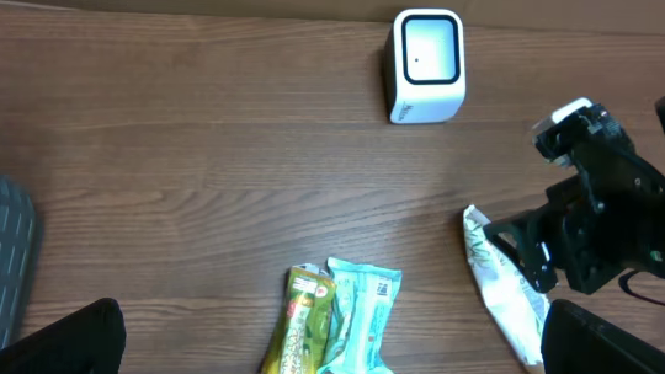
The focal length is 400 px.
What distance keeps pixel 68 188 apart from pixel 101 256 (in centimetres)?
9.2

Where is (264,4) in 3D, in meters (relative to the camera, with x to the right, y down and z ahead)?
(-0.095, -0.254, 0.549)

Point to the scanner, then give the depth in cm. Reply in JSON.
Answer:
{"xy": [426, 65], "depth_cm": 48.4}

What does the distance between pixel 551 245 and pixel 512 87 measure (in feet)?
1.111

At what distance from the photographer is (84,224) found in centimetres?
44.8

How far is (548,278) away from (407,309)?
18.5cm

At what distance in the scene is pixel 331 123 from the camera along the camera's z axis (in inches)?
20.63

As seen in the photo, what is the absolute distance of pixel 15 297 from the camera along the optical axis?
0.385 meters

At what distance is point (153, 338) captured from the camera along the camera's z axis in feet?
1.384

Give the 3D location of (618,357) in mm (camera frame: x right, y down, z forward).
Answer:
(49, 29, 68)

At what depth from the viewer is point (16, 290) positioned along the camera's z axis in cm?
38.6

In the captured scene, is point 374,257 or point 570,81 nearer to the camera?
point 374,257

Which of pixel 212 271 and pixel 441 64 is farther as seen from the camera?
pixel 441 64

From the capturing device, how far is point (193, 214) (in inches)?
18.38

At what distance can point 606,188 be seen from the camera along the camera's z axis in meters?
0.288

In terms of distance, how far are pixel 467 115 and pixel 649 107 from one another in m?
0.293

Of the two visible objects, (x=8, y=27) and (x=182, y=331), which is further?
(x=8, y=27)

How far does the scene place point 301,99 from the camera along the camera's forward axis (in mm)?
528
